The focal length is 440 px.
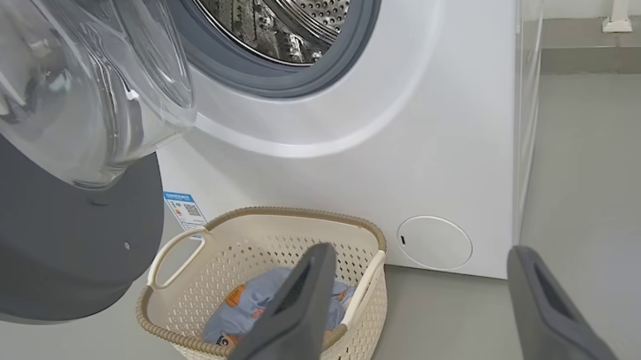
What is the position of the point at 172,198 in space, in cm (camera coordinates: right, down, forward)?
(-24.1, 3.2, 78.4)

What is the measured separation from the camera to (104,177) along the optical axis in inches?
15.27

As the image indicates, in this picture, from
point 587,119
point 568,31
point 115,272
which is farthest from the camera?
point 568,31

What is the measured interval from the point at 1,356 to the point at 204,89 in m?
0.530

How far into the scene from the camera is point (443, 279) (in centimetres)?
62.4

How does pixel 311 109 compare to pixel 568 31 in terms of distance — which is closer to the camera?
pixel 311 109

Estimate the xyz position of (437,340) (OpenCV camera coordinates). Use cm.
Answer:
(14.9, 20.8, 54.6)

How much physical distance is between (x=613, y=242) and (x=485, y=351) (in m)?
0.270

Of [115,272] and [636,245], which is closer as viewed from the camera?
[115,272]

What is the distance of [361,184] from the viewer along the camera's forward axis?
22.60 inches

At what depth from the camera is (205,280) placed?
64.4 centimetres

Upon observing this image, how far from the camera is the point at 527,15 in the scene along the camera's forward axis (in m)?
0.433

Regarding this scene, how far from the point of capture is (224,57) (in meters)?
0.596

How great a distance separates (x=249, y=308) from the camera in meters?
0.607

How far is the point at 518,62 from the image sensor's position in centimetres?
39.8

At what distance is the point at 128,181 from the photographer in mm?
436

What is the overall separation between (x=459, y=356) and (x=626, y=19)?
976mm

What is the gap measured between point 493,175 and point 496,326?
0.209 meters

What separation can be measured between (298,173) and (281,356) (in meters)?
0.541

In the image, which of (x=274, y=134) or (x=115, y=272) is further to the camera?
(x=274, y=134)

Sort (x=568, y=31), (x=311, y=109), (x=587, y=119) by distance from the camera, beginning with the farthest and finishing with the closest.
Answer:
(x=568, y=31) > (x=587, y=119) > (x=311, y=109)

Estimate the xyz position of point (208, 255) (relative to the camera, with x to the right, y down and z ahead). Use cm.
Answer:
(-15.4, 10.6, 65.1)

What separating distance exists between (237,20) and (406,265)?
435mm
